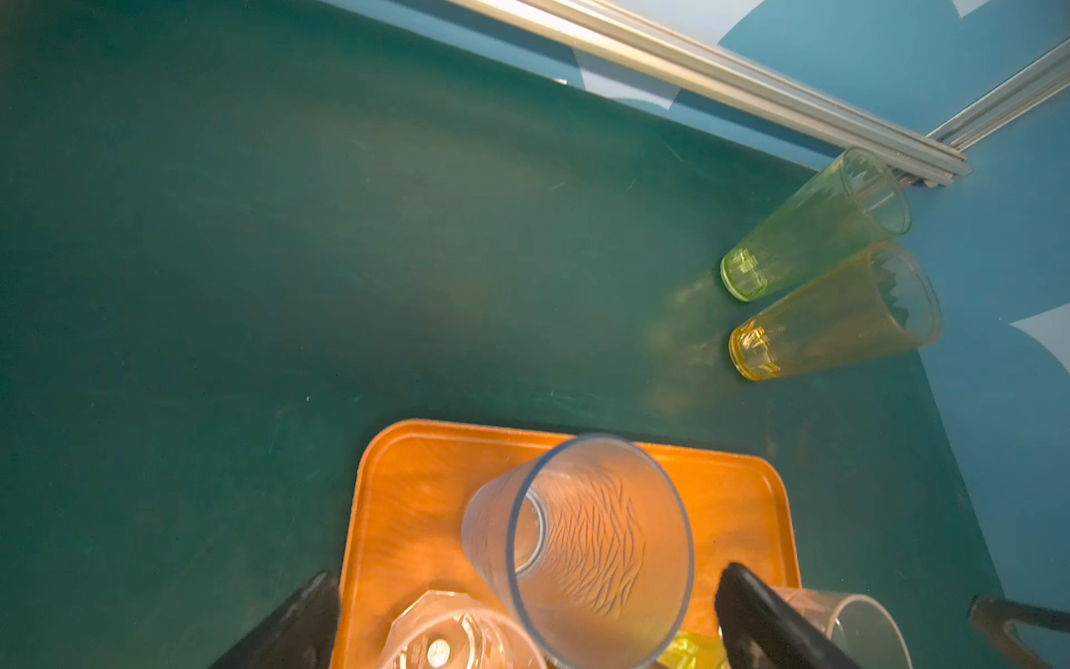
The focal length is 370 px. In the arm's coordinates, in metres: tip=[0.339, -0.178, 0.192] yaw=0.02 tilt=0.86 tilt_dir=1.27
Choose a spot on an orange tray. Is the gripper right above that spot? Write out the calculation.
Orange tray: pixel (429, 463)
Spot straight below the gripper: (431, 541)
Offset right in the picture ≈ -0.005 m
Offset up in the picture ≈ 0.046 m
Picture right, in the arm's axes = (cos(yaw), sin(yaw)) = (cos(0.02), sin(0.02)) = (1.000, 0.020)
Picture up, in the arm's axes = (-sin(yaw), cos(yaw)) = (-0.020, 1.000)
Move = offset right * picture right + offset up * picture up = -0.005 * (1.000, 0.020) + 0.046 * (-0.020, 1.000) = (-0.006, 0.046) m
Target = tip + move = (0.339, -0.178) + (-0.006, 0.046) = (0.333, -0.132) m
Distance to move = sqrt((-0.006)^2 + 0.046^2) = 0.046 m
Lined up (within 0.02 m)? 0.046 >= 0.02, so no
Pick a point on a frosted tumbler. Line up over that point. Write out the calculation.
Frosted tumbler: pixel (849, 210)
Spot straight below the gripper: (431, 541)
Offset right in the picture ≈ 0.300 m
Offset up in the picture ≈ 0.233 m
Picture right, in the arm's axes = (cos(yaw), sin(yaw)) = (cos(0.02), sin(0.02)) = (1.000, 0.020)
Picture up, in the arm's axes = (-sin(yaw), cos(yaw)) = (-0.020, 1.000)
Move = offset right * picture right + offset up * picture up = 0.300 * (1.000, 0.020) + 0.233 * (-0.020, 1.000) = (0.295, 0.239) m
Target = tip + move = (0.339, -0.178) + (0.295, 0.239) = (0.634, 0.061) m
Distance to move = sqrt(0.295^2 + 0.239^2) = 0.380 m
Lined up before the move (within 0.02 m)? 0.380 >= 0.02, so no
